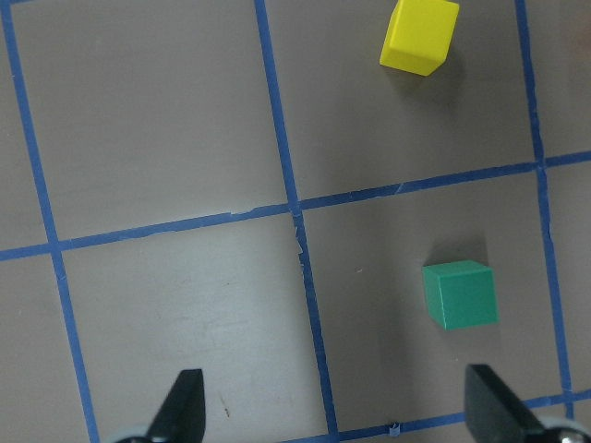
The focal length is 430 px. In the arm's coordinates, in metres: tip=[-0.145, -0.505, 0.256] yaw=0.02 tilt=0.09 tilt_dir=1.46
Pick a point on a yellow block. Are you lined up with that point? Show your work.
Yellow block: at (421, 25)
Spot straight below the gripper: (310, 275)
Offset right in the picture ≈ 0.094 m
Offset up in the picture ≈ 0.215 m
Picture right, in the arm's axes = (cos(yaw), sin(yaw)) = (cos(0.02), sin(0.02)) = (1.000, 0.020)
Picture up, in the arm's axes = (-sin(yaw), cos(yaw)) = (-0.020, 1.000)
Move = offset right × picture right + offset up × picture up = 0.094 × (1.000, 0.020) + 0.215 × (-0.020, 1.000) = (0.090, 0.217) m
Target = tip + move = (-0.145, -0.505) + (0.090, 0.217) = (-0.055, -0.288) m
Distance to move = √(0.090² + 0.217²) = 0.235 m
Lined up (within 0.02 m)? 0.235 ≥ 0.02, so no
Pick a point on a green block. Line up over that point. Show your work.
Green block: at (460, 295)
Spot straight below the gripper: (310, 275)
Offset right in the picture ≈ 0.127 m
Offset up in the picture ≈ -0.014 m
Picture right, in the arm's axes = (cos(yaw), sin(yaw)) = (cos(0.02), sin(0.02)) = (1.000, 0.020)
Picture up, in the arm's axes = (-sin(yaw), cos(yaw)) = (-0.020, 1.000)
Move = offset right × picture right + offset up × picture up = 0.127 × (1.000, 0.020) + (-0.014) × (-0.020, 1.000) = (0.127, -0.011) m
Target = tip + move = (-0.145, -0.505) + (0.127, -0.011) = (-0.018, -0.516) m
Distance to move = √(0.127² + (-0.011)²) = 0.127 m
Already lined up (within 0.02 m)? 0.127 ≥ 0.02, so no
